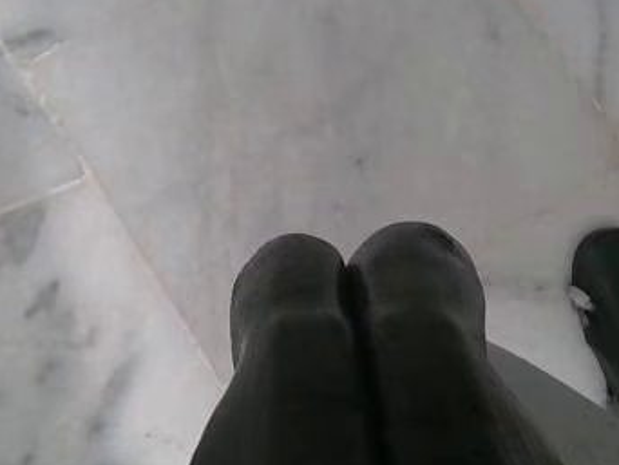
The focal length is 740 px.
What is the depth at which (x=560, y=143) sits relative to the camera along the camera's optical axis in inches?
24.93

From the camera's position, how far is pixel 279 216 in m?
0.630

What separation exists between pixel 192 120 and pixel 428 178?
8.16 inches

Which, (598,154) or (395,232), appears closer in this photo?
(395,232)

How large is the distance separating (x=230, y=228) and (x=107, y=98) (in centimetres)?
15.2

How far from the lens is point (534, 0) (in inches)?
24.70

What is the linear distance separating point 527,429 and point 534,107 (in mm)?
604

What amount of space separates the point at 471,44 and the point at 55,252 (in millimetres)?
397

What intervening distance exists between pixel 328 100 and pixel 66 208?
242 mm

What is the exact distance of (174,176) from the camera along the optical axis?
62.6 centimetres

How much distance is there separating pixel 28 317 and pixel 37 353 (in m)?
0.032

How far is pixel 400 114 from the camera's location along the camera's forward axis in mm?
629

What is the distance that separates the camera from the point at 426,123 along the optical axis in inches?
24.81

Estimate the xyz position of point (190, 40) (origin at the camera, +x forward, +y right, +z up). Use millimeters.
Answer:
(621, -101, 163)

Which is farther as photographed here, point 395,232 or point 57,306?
point 57,306

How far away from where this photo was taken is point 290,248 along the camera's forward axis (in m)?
0.095

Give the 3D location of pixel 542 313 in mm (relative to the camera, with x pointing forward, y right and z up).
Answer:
(639, 201, -71)

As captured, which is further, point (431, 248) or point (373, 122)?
point (373, 122)

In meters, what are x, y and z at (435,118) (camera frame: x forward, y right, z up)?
(0.630, 0.107, 0.097)

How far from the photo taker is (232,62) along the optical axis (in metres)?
0.623

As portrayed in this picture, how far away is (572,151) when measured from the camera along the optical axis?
63.4 centimetres
